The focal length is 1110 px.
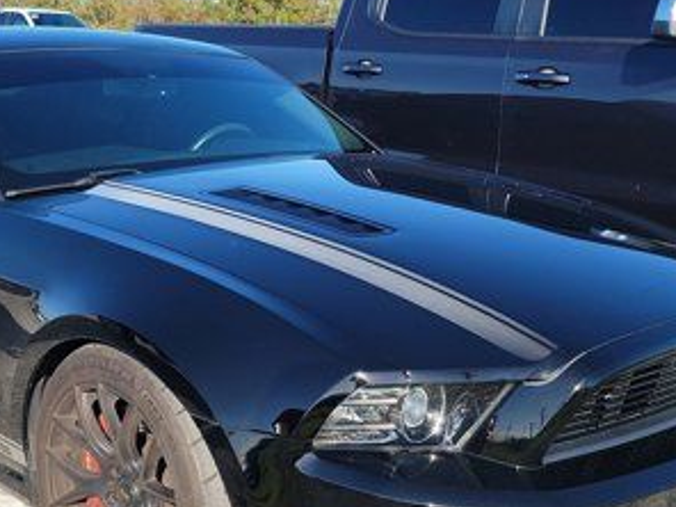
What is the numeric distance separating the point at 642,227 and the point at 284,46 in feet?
9.85

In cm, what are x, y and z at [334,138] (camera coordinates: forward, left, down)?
(401, 1, -41)

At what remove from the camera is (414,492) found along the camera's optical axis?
6.94 feet

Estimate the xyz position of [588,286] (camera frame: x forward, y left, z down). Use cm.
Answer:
(259, -58, 8)

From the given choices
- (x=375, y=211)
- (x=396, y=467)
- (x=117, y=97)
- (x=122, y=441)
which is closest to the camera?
(x=396, y=467)

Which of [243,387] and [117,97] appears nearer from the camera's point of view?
[243,387]

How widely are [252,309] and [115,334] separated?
37 cm

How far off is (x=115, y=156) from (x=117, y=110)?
23cm

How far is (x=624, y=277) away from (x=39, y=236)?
1478 millimetres

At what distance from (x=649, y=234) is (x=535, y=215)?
33 centimetres

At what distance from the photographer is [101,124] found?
3474 millimetres

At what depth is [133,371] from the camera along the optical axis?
2.50 metres

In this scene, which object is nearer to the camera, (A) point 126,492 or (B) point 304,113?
(A) point 126,492

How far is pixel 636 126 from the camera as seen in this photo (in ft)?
14.7

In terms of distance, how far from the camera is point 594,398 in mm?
2281

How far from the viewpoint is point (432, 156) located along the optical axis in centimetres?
515

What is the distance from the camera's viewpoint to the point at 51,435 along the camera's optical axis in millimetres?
2768

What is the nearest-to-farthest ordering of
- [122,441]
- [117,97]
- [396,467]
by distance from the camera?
[396,467], [122,441], [117,97]

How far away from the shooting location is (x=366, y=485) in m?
2.13

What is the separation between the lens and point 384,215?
299 centimetres

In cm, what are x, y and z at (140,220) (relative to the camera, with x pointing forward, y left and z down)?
(286, 51, -9)

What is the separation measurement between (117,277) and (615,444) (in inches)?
47.1

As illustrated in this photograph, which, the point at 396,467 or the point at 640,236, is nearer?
the point at 396,467
